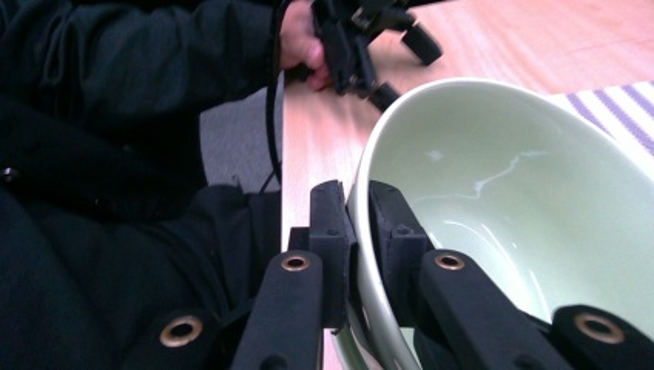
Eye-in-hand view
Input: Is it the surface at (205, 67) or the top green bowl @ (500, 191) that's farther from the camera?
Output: The surface at (205, 67)
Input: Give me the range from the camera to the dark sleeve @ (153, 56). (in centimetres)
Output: About 32.3 cm
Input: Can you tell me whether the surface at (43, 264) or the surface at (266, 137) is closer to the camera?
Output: The surface at (43, 264)
